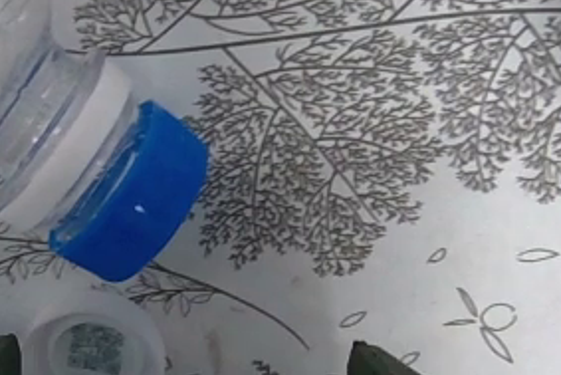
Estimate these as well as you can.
Is the blue cap located at (133, 211) thinner than 1.2 in in width?
Yes
which direction does the blue cap located at (133, 211) have to move sideways to be centered in the pic?
Right
